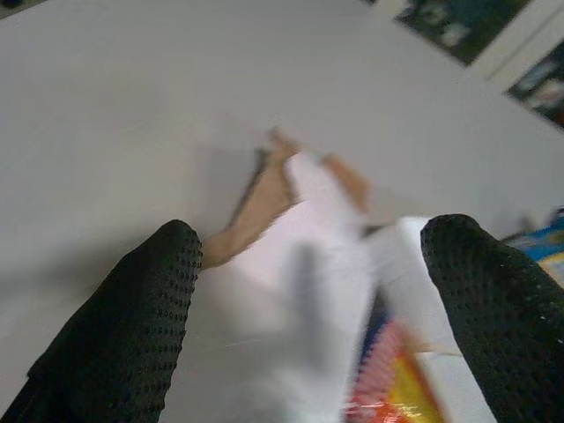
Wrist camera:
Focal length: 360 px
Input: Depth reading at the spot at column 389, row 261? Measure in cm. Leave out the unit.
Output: 20.6
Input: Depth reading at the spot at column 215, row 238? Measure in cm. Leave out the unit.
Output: 19.5
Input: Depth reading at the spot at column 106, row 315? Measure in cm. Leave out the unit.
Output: 6.1
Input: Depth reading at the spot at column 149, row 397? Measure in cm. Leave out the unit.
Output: 6.6
